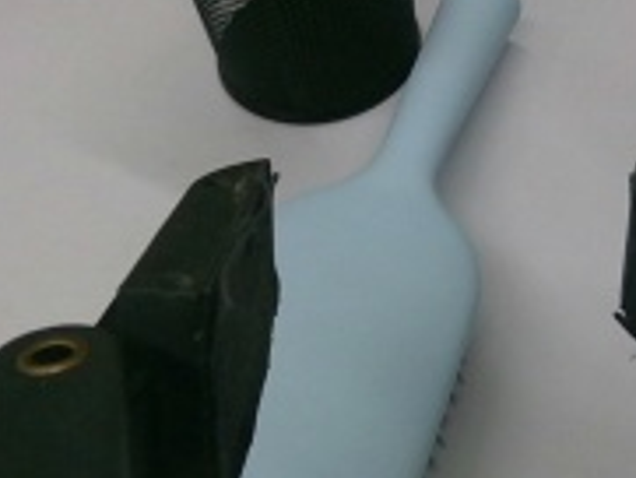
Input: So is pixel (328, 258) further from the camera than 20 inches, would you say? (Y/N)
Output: N
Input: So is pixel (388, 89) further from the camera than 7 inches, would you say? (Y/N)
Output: Y
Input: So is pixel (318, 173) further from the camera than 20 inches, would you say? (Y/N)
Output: N
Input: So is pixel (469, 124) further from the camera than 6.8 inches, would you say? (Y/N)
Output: Y
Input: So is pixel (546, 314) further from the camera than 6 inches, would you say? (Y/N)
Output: Y
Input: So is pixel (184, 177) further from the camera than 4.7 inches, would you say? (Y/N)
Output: Y
